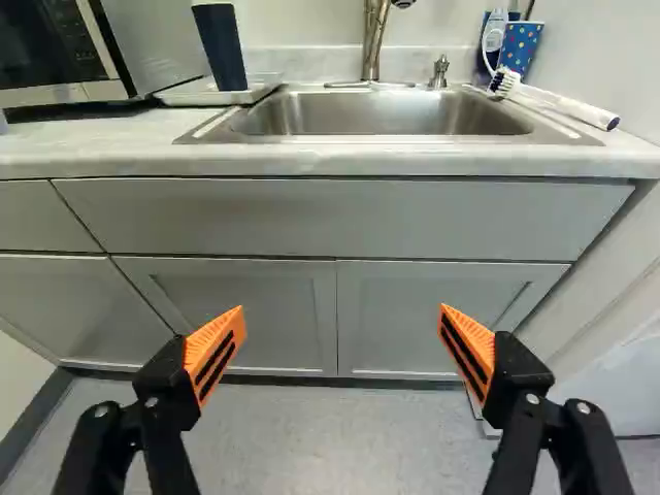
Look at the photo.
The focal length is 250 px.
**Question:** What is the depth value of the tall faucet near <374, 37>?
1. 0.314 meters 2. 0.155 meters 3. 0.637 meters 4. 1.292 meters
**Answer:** 3

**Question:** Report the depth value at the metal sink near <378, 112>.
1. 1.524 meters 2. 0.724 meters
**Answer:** 2

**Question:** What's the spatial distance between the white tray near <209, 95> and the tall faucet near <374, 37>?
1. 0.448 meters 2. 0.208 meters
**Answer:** 1

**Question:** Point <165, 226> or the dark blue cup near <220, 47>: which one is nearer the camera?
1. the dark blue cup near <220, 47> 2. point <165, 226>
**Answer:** 2

